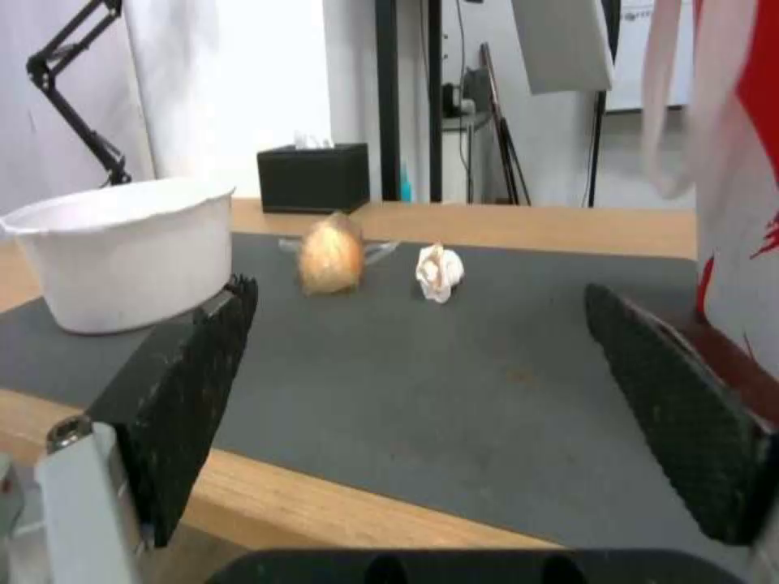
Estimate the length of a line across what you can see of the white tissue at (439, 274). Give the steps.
Real size ≈ 4.8 cm
Edge pixels: (418, 262), (456, 284)
Apparent size = √((456 − 418)² + (284 − 262)²) = 44 px
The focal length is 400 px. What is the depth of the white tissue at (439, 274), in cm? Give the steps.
Depth = focal length × real size ÷ apparent size = 400 × 4.8 ÷ 44 = 43.6 cm
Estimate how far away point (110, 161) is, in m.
0.885
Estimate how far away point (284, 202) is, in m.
0.826
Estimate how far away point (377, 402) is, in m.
0.305
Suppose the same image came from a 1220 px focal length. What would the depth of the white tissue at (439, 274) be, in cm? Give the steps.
Depth = focal length × real size ÷ apparent size = 1220 × 4.8 ÷ 44 = 133.1 cm
